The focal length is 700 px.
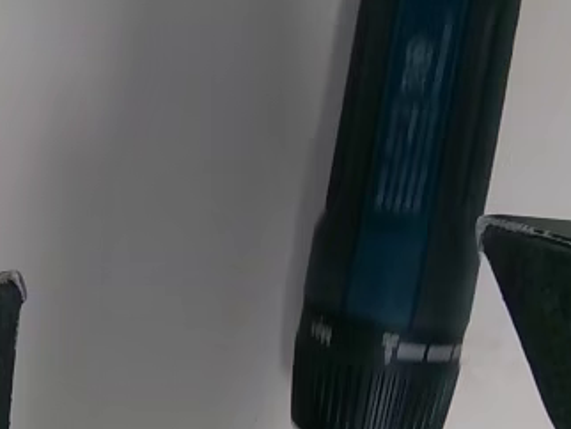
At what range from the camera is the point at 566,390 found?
0.286ft

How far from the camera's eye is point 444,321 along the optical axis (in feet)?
0.513

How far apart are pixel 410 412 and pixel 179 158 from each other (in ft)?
0.291

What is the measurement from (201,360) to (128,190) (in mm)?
52

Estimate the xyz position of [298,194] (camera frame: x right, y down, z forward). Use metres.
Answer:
(0.003, -0.006, 0.190)

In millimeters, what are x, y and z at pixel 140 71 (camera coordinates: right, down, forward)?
(-40, -40, 190)

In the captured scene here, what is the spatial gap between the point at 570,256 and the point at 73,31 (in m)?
0.151

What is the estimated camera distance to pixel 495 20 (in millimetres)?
156

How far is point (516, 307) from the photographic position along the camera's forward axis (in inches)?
3.91

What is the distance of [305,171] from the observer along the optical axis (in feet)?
0.623

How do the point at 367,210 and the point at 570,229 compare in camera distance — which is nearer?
the point at 570,229

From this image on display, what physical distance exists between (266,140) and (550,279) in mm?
111

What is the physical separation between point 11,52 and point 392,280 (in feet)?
0.407

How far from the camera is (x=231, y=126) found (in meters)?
0.190

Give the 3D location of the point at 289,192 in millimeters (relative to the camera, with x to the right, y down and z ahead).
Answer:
(1, -6, 190)

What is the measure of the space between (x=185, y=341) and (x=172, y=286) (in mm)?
16

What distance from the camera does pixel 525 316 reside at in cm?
9.7

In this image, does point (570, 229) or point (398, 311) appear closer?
point (570, 229)

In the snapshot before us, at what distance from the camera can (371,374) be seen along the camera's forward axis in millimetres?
155

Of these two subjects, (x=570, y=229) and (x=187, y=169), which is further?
(x=187, y=169)

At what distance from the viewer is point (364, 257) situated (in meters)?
0.156
